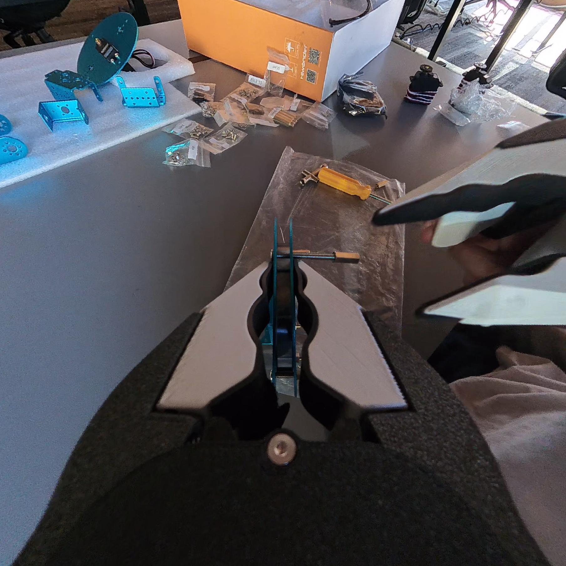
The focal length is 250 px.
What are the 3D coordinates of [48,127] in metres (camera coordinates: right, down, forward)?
(-0.294, -0.195, 0.322)

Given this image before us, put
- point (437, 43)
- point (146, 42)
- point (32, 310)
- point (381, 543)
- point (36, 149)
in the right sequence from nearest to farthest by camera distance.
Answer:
point (381, 543)
point (32, 310)
point (36, 149)
point (146, 42)
point (437, 43)

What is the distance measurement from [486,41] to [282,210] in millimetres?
4017

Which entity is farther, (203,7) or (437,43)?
(437,43)

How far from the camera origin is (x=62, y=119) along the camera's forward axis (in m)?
0.340

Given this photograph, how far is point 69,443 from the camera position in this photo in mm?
181

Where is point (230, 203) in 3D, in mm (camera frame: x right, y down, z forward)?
(-62, -95, 302)

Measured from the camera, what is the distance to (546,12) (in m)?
3.044

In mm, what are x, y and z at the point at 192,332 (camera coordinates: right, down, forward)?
(-31, 17, 85)

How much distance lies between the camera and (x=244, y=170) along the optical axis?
33.2 cm

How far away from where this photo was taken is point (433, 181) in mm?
117

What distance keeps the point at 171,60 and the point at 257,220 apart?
33.8 centimetres

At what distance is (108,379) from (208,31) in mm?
552

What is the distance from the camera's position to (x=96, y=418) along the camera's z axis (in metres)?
0.061

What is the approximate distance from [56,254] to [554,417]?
0.458 metres

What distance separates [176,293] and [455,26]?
14.085 ft

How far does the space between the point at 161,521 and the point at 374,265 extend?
0.270 meters

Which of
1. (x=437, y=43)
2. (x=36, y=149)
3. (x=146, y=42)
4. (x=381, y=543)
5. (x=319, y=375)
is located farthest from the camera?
(x=437, y=43)

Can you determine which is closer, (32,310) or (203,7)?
(32,310)

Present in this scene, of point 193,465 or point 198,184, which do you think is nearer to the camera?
point 193,465

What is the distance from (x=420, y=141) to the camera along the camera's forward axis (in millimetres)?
397

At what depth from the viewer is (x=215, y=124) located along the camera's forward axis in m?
0.373

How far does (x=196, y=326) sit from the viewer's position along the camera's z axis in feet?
0.287
